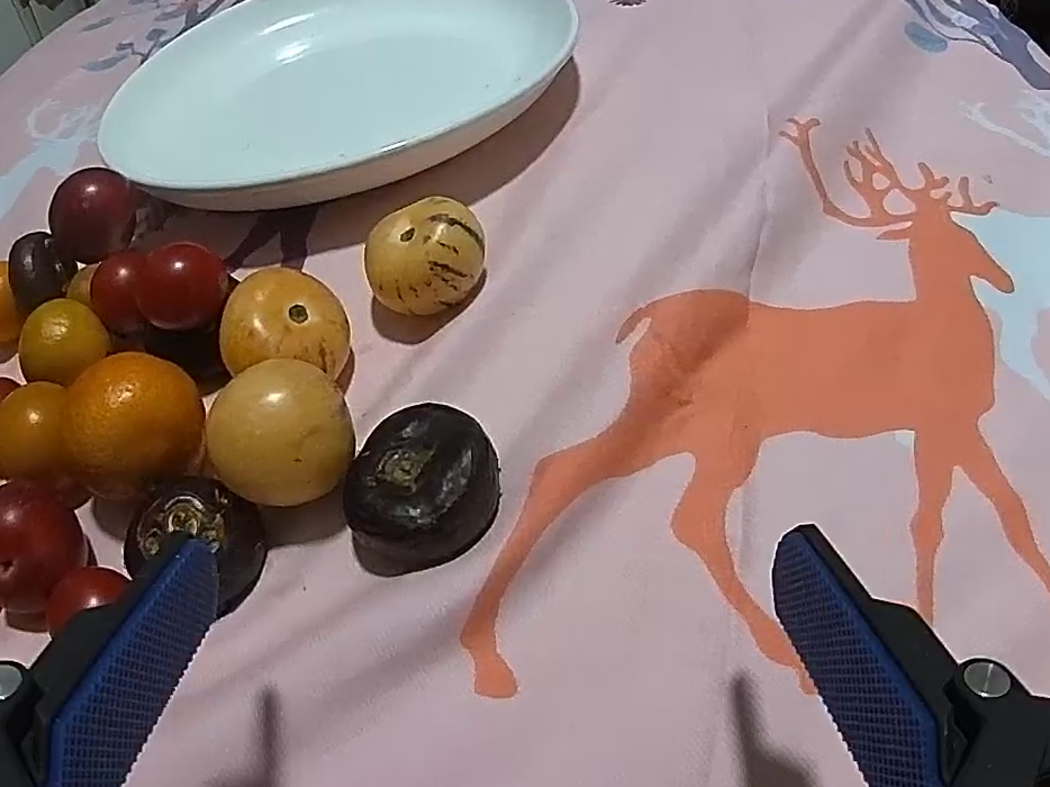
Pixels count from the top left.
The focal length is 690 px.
the dark fruit @ <423, 485> distance to camera: 17cm
breadth of the dark fruit @ <423, 485>: 4cm
camera-to-white plate distance: 36cm
